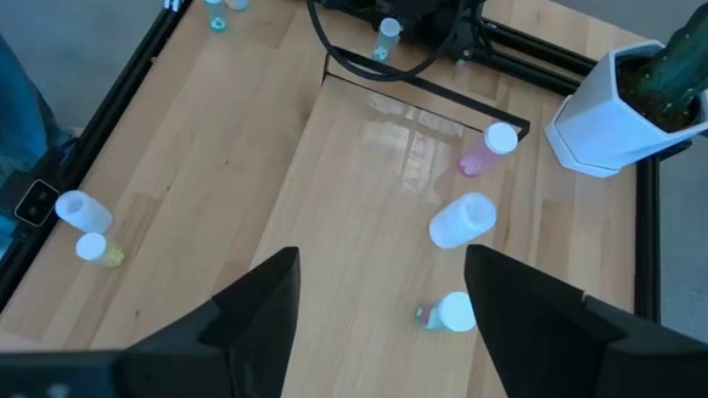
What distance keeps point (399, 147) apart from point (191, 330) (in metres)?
0.33

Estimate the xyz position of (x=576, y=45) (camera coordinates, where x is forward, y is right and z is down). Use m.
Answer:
(0.681, 0.381, -0.263)

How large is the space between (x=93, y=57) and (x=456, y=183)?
1502 millimetres

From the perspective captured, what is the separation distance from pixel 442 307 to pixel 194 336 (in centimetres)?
23.3

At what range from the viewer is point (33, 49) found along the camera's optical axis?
1.34 m

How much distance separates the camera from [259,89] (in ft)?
1.76

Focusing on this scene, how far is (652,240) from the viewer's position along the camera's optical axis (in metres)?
0.56

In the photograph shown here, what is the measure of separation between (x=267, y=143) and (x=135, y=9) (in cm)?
134.6

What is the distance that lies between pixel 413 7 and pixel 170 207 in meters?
0.35

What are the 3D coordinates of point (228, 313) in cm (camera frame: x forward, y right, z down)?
(6.8, -2.2, 2.0)

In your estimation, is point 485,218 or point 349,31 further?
point 349,31

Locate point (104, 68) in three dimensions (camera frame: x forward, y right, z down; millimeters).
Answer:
(1359, -877, -457)

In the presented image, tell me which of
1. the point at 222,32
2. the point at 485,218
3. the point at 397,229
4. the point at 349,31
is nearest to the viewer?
the point at 485,218

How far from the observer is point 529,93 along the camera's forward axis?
626 mm

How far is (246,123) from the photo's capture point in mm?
516

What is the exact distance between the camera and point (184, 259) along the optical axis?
1.456 feet

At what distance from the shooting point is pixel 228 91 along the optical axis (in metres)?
0.53

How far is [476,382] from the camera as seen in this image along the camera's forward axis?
0.46 m

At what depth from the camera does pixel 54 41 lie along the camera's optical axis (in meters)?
1.36

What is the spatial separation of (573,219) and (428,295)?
33.9 cm

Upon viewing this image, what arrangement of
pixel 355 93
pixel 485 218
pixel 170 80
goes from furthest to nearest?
1. pixel 170 80
2. pixel 355 93
3. pixel 485 218

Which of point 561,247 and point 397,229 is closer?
point 397,229

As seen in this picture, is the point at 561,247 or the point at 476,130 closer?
the point at 476,130
